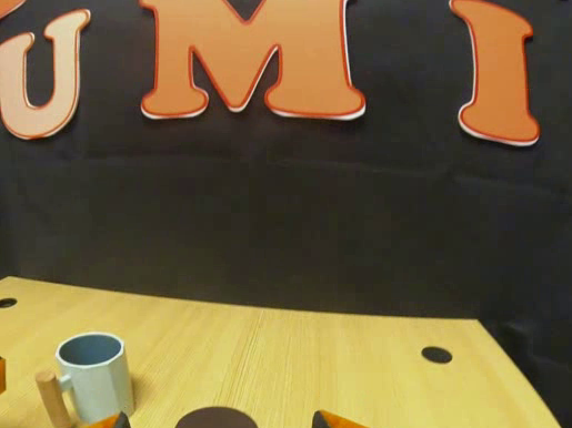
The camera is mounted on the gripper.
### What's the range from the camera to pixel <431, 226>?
54.8 cm.

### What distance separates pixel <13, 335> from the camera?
46.0 cm.

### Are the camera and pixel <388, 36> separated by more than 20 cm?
Yes.

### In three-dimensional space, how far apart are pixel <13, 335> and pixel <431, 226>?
76.5 cm.

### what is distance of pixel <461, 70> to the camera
46.9 cm.

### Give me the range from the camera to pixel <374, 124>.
51.4 cm.

